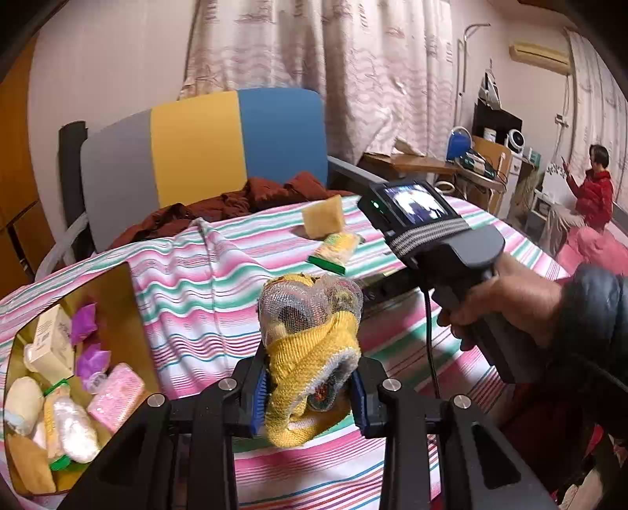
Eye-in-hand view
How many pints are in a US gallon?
Eight pints
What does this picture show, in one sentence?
A hand-held gripper is holding a yellow and grey knitted bundle above a striped bed in a lived-in room.
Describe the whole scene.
A black gripper holds a bundled yellow and grey knitted item over a bed with a striped cover, while a hand grips a device with a small screen. A box of small items sits on the left, and a headboard with grey, yellow and blue sections stands behind. In the background, a person in red sits near a pale curtain, below a wall-mounted air conditioner.
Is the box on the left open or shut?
The box is open, with its contents showing.
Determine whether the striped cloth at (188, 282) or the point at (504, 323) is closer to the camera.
point at (504, 323)
